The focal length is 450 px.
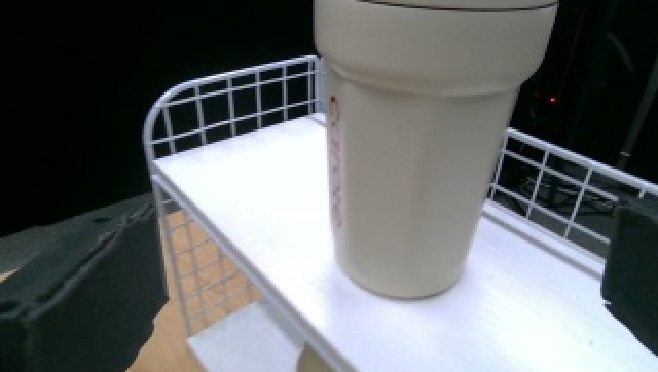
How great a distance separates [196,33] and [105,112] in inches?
12.25

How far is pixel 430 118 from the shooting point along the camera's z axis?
6.18 inches

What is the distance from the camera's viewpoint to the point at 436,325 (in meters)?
0.204

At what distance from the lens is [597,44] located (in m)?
1.307

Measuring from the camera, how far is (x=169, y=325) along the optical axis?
44.1 cm

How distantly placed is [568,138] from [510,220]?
4.669 ft

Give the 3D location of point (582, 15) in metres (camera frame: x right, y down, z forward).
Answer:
(0.782, -0.525, 1.334)

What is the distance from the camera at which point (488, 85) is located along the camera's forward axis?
0.149 metres

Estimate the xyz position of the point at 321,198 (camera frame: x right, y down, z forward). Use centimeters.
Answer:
(-0.4, 0.8, 29.0)

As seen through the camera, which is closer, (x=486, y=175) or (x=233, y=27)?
(x=486, y=175)

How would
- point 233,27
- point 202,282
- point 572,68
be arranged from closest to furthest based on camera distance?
point 202,282 < point 233,27 < point 572,68

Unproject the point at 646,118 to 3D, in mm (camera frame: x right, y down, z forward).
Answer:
(1225, -262, 1669)

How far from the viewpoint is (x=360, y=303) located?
8.47 inches

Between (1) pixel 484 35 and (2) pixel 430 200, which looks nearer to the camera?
(1) pixel 484 35

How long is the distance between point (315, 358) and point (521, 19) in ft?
0.792

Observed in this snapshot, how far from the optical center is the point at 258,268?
23.4 cm

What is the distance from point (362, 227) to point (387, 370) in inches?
2.38

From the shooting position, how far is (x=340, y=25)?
15.4cm

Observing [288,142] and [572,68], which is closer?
[288,142]

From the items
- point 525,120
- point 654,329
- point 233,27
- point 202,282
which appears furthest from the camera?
point 525,120

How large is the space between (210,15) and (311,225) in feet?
3.561

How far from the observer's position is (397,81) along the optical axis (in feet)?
0.493

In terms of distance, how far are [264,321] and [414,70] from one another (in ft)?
1.152
